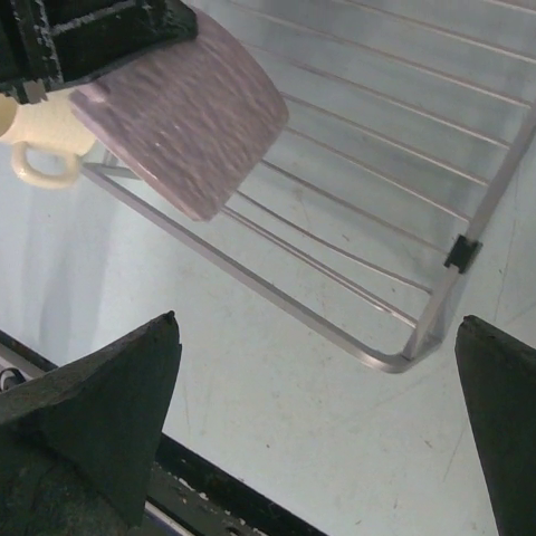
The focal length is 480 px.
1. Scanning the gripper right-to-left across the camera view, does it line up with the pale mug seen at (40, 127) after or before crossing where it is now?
after
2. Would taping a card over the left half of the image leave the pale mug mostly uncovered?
no
